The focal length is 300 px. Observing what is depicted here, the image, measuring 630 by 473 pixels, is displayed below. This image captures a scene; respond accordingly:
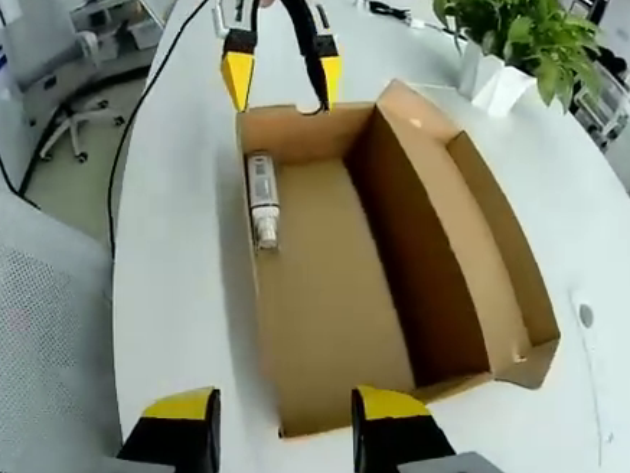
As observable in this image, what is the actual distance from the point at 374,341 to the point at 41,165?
6.925 ft

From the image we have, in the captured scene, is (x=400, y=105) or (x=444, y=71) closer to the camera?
(x=400, y=105)

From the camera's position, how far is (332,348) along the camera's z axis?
0.862 feet

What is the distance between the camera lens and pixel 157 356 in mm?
240

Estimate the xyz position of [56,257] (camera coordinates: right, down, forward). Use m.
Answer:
(-0.247, 0.015, 0.215)

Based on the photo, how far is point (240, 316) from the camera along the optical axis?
10.66 inches

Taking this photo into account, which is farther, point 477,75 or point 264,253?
point 477,75

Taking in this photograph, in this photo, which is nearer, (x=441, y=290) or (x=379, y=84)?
(x=441, y=290)

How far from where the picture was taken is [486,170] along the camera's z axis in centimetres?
34.7

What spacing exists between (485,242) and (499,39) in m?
0.384

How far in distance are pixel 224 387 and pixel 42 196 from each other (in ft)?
5.780

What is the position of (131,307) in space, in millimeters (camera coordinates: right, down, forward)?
(-184, 70, 261)

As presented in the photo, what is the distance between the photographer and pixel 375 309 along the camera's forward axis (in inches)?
11.26

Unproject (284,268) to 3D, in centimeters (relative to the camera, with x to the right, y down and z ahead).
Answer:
(-3.0, 3.2, 29.8)

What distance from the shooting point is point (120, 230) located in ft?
0.999

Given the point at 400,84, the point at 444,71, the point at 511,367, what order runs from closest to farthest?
1. the point at 511,367
2. the point at 400,84
3. the point at 444,71

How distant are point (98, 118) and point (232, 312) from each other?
6.110ft

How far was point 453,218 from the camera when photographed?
0.265 meters

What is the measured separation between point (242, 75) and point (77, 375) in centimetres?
30.1

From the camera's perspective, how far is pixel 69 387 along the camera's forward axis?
0.596ft

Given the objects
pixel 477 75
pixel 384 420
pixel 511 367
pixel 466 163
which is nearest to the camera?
pixel 384 420

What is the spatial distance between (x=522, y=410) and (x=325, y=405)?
23.2 cm

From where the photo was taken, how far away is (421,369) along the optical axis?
0.258 m
